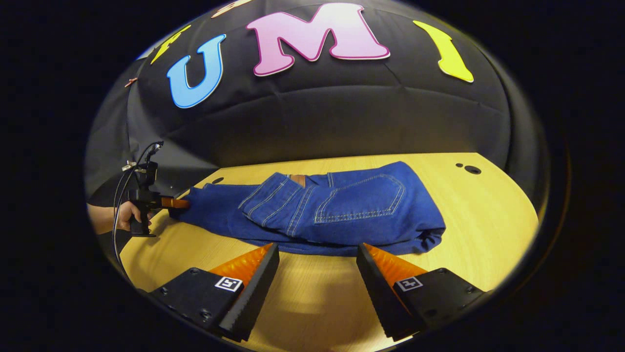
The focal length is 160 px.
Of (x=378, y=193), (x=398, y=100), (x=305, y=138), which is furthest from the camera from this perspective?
(x=305, y=138)

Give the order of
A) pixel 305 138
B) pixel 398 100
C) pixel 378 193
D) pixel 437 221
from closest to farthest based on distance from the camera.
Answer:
pixel 437 221 → pixel 378 193 → pixel 398 100 → pixel 305 138

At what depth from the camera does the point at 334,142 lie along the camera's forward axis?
47.3cm

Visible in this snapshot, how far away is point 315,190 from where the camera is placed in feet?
0.935

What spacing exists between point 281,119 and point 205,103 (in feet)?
1.051

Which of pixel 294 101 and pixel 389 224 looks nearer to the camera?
pixel 389 224

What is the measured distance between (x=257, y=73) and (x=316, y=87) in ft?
0.612

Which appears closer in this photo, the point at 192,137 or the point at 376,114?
the point at 376,114

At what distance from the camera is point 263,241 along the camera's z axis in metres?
0.237

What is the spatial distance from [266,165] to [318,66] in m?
0.420

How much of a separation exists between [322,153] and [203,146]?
531 millimetres

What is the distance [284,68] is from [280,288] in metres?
0.534

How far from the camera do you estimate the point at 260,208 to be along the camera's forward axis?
0.804 ft

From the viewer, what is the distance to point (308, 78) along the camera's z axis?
0.338 m

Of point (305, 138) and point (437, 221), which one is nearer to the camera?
point (437, 221)

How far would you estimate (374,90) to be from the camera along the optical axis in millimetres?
328

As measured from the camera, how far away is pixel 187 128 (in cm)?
49.5

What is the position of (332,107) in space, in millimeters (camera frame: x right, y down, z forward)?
(54, -228, 390)

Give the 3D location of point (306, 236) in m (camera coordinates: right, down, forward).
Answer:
(-0.010, 0.093, 0.211)

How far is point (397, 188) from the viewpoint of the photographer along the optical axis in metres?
0.218

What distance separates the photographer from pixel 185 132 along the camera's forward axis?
51.0 cm

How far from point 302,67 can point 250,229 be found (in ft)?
1.484

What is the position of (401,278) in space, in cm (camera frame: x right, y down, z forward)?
(5.7, 7.3, 7.0)
